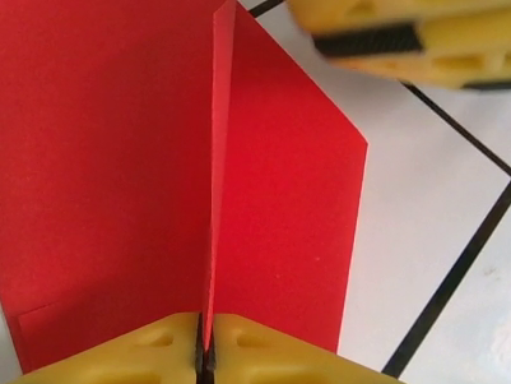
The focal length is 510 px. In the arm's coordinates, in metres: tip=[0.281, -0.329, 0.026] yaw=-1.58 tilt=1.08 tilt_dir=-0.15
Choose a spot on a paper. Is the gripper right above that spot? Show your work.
Paper: at (114, 165)
Where the gripper would land: (183, 359)
Gap right in the picture ≈ -0.019 m
Gap up in the picture ≈ 0.046 m
Picture right, in the arm's axes = (cos(yaw), sin(yaw)) = (cos(-1.58), sin(-1.58)) = (-0.009, -1.000)
Picture up, in the arm's axes = (-sin(yaw), cos(yaw)) = (1.000, -0.009)
Move = gap right * picture right + gap up * picture up = -0.019 * (-0.009, -1.000) + 0.046 * (1.000, -0.009) = (0.046, 0.019) m
Target = tip + move = (0.281, -0.329) + (0.046, 0.019) = (0.327, -0.310) m
Length of the move = sqrt(0.046^2 + 0.019^2) = 0.050 m
Lined up (within 0.02 m)? 0.050 >= 0.02, so no
